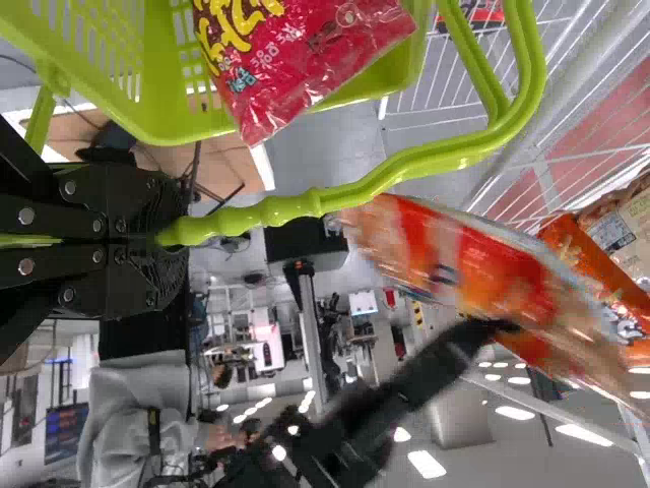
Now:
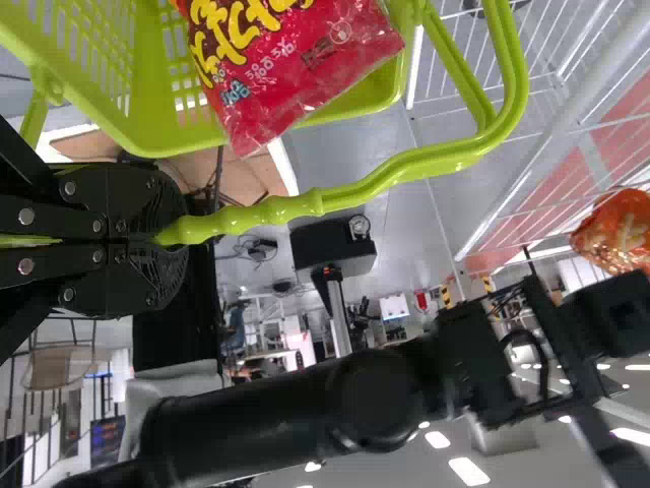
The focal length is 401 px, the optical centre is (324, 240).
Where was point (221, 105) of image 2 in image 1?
moved
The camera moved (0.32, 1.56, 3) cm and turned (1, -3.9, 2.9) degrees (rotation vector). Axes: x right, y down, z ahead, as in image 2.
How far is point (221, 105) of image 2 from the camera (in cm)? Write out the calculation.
Same point in image 1: it moved, so can't triangulate
Estimated depth ≈ 28.3 cm
